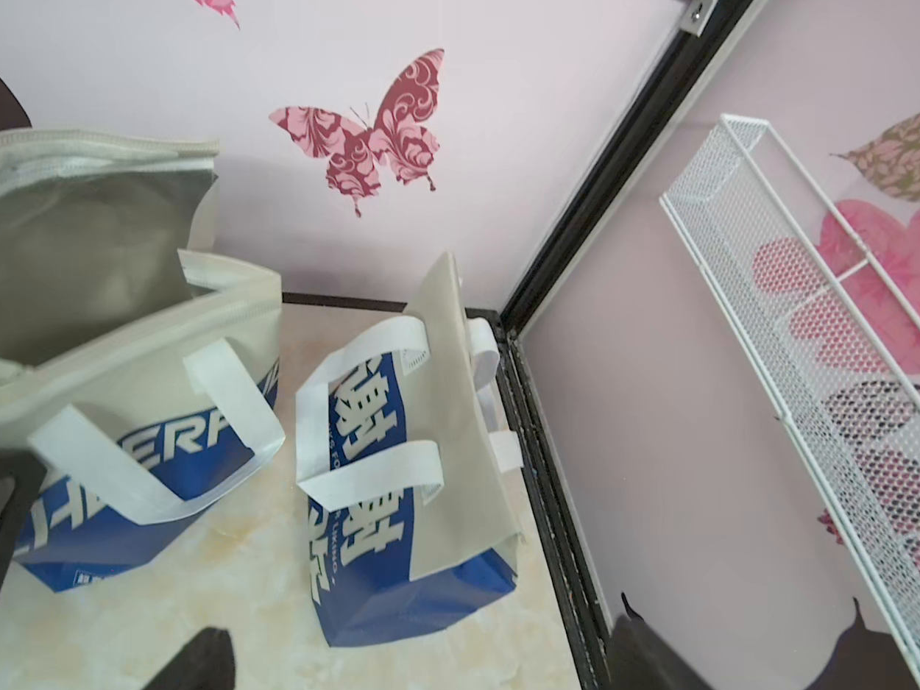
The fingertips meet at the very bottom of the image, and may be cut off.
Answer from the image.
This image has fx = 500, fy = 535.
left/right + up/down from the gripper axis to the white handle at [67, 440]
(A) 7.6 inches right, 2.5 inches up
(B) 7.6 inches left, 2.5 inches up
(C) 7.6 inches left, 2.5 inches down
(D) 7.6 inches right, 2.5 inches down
C
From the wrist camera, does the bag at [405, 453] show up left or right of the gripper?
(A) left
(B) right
A
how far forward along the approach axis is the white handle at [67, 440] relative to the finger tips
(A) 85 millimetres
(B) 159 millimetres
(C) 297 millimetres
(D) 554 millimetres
B
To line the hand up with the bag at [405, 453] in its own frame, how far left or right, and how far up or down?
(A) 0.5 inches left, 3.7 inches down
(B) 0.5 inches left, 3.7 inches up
A
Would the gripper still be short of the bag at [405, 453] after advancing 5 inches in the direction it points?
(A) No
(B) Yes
B
